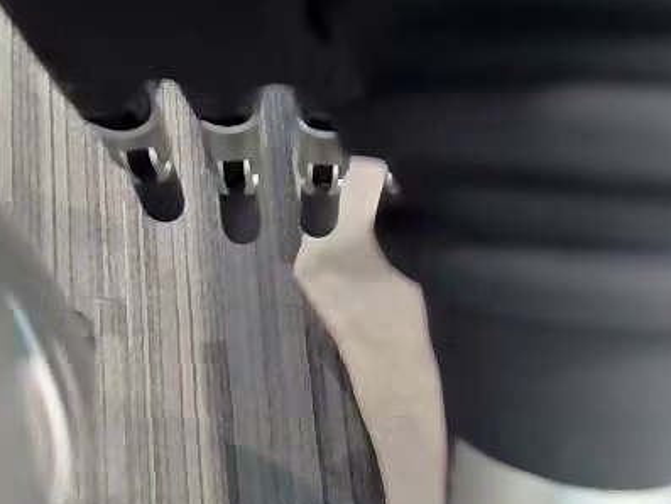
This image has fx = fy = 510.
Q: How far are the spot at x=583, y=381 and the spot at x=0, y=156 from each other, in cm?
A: 65.4 centimeters
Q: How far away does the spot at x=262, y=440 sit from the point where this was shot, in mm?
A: 554 millimeters
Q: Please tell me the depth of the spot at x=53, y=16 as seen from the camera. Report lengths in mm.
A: 75 millimeters
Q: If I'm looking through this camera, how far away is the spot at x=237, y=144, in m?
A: 0.141 meters
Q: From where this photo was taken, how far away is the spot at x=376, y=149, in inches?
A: 2.6 inches
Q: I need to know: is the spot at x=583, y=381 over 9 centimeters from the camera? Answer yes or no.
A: no
